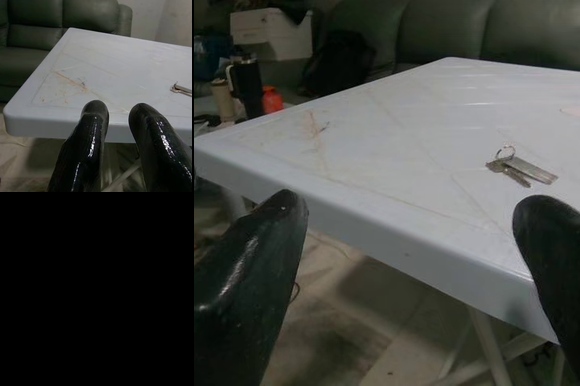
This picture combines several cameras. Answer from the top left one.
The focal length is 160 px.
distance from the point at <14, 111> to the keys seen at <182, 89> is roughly 368 millimeters
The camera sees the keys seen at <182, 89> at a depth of 391 millimeters.
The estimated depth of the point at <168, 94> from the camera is 364 millimeters.
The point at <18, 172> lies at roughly 914 millimeters from the camera.
